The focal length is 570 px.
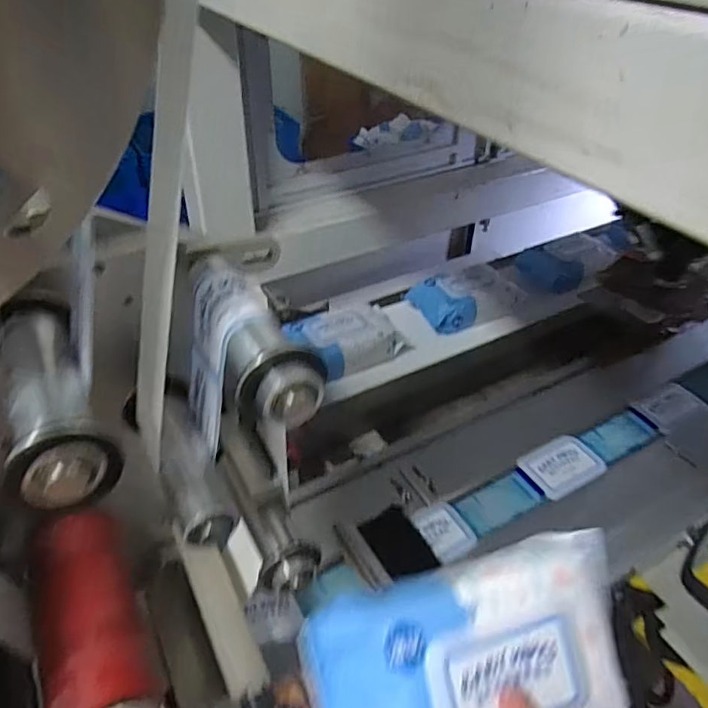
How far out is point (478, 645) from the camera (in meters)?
0.311

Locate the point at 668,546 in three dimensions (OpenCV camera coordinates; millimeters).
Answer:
(338, 207, 626)

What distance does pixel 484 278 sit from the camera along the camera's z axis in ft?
3.087

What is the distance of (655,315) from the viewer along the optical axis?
0.901m

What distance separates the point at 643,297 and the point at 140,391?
2.680ft

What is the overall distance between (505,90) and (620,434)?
0.544 metres

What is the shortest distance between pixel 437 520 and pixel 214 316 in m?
0.422

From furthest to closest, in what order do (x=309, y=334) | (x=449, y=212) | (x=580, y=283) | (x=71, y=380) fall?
1. (x=449, y=212)
2. (x=580, y=283)
3. (x=309, y=334)
4. (x=71, y=380)

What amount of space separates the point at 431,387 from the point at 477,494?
374mm

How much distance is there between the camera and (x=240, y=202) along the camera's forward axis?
0.987m

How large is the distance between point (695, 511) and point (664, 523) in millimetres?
42

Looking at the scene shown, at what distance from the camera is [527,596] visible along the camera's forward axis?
33.0 centimetres

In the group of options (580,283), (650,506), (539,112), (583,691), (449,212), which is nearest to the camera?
(539,112)

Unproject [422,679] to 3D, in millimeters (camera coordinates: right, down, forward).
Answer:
(35, 167, 298)

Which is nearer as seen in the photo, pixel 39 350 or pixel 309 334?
pixel 39 350

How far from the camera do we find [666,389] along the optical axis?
2.578 feet

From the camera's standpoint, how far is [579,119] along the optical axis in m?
0.269

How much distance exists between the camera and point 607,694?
0.334m

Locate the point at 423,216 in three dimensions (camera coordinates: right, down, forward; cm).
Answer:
(15.4, -30.6, 126.6)

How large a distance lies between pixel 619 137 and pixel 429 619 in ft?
0.849

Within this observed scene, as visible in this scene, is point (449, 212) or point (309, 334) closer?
point (309, 334)

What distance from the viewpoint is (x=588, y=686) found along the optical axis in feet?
1.083

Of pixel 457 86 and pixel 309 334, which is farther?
pixel 309 334
